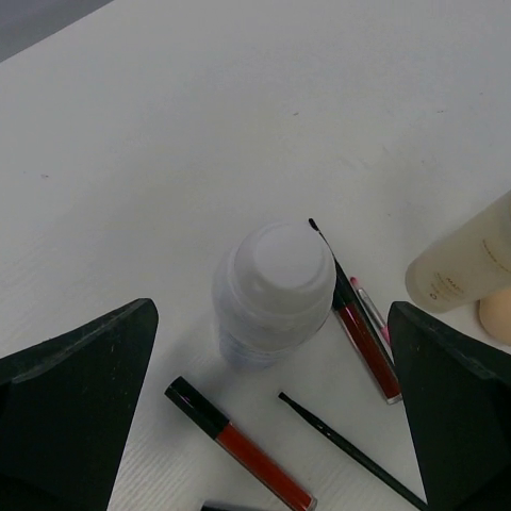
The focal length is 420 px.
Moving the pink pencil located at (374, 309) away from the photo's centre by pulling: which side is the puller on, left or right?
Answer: Right.
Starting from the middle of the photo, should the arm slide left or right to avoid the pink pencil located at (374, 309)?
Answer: Left.
